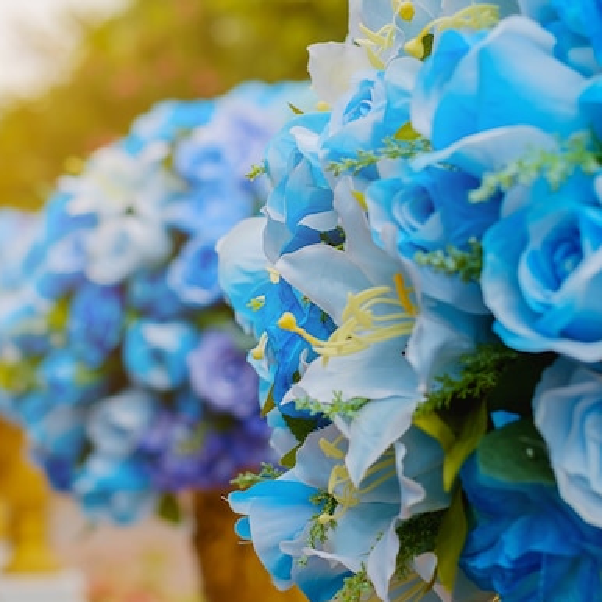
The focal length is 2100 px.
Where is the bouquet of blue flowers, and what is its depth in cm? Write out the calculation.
Location: (142, 311)
Edge pixels: (95, 517), (189, 102)
Apparent size = sqrt((189 - 95)^2 + (517 - 102)^2) = 426 px
Real size ≈ 43.0 cm
Distance = focal length * real size / apparent size = 2100 * 43.0 / 426 = 212.0 cm
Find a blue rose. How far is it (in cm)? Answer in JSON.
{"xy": [584, 275], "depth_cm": 89.0}
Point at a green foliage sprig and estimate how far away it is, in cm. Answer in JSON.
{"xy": [552, 164], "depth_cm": 90.8}
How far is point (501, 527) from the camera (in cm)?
96.2
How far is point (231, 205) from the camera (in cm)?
205.7
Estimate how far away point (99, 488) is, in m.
2.148
